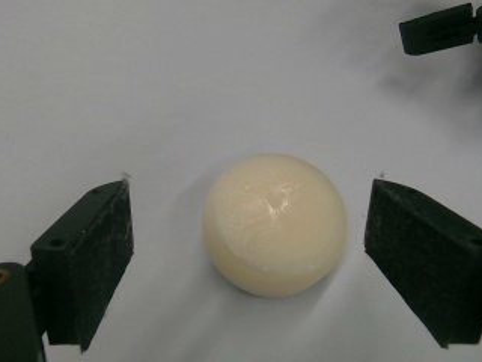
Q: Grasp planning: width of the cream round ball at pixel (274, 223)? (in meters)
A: Probably around 0.06 meters.
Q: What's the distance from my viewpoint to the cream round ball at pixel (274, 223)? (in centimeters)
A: Around 14 centimeters.
